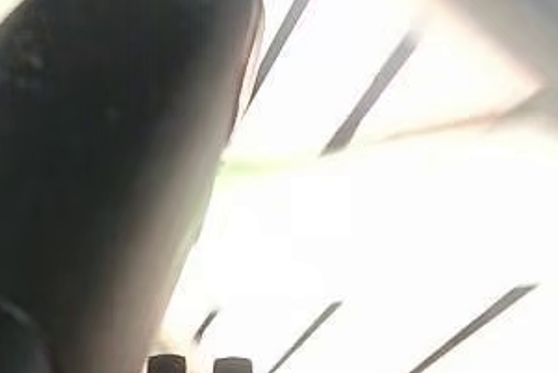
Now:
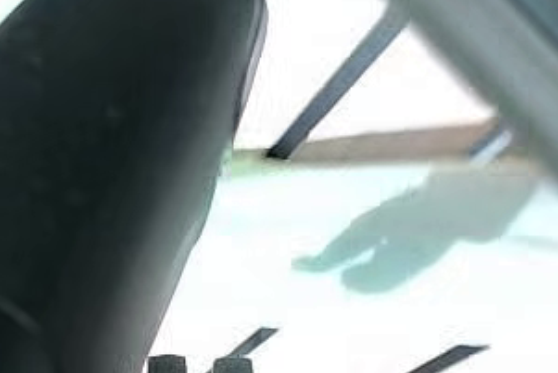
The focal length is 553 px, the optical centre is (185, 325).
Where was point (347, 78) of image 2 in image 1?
[380, 64]
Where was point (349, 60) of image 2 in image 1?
[380, 50]
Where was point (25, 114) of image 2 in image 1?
on the gripper
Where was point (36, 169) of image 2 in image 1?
on the gripper
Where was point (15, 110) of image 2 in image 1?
on the gripper
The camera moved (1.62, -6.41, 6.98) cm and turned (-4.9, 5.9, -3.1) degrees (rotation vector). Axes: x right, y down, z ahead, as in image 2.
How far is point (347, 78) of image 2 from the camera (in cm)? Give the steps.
Same point in image 1: (380, 64)
Lens distortion: small
With the camera's turn undone = (380, 64) rotated by (4.9, -5.9, 3.1) degrees = (340, 23)
Shift in y = 23 - 78 = -55 px
Pixels from centre = 23 - 325 = -302 px
Depth = (focal length · move down - pixels from centre · move ahead) / shift = (553 · (-6.41) - (-302) · 6.98) / (-55) = (-3544.73 - (-2107.96)) / (-55) = -1436.77 / (-55) = 26.1 cm
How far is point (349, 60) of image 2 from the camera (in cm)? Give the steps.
Same point in image 1: (380, 50)
Lens distortion: small
With the camera's turn undone = (380, 50) rotated by (4.9, -5.9, 3.1) degrees = (341, 8)
Shift in y = 8 - 60 = -52 px
Pixels from centre = 8 - 325 = -317 px
Depth = (focal length · move down - pixels from centre · move ahead) / shift = (553 · (-6.41) - (-317) · 6.98) / (-52) = (-3544.73 - (-2212.66)) / (-52) = -1332.07 / (-52) = 25.6 cm
